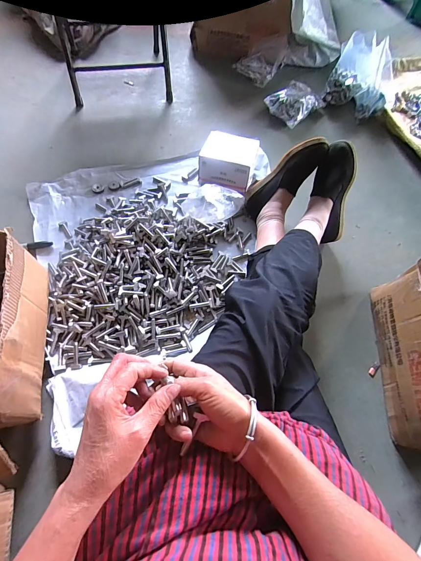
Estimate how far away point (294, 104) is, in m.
0.984
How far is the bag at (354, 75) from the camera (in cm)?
99.3
